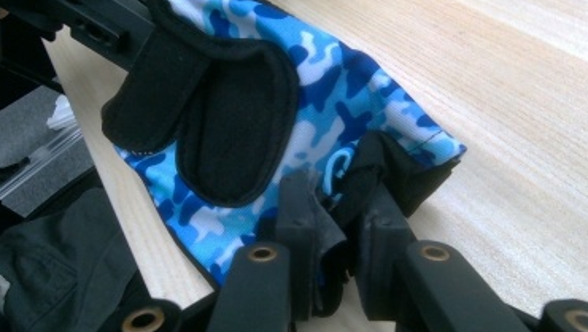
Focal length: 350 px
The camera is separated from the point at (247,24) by 0.090 m.
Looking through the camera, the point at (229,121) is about 0.099 m away.
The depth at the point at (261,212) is 0.100 m.
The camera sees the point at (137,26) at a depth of 0.100 m.
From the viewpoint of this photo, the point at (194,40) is 0.095 m away.
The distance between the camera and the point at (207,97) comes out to 0.102 m.
